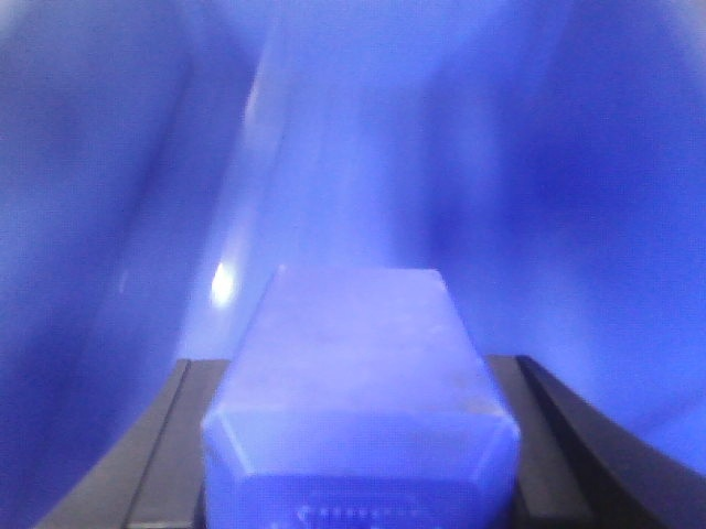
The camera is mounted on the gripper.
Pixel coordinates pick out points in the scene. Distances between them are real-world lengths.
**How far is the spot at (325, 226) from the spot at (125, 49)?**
17.3 cm

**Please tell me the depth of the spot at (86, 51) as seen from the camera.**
31.1 cm from the camera.

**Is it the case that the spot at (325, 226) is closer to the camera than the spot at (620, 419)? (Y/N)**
N

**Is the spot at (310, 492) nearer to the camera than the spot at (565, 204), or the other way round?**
Looks like the spot at (310, 492).

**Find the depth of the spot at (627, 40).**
Its depth is about 33.2 cm.

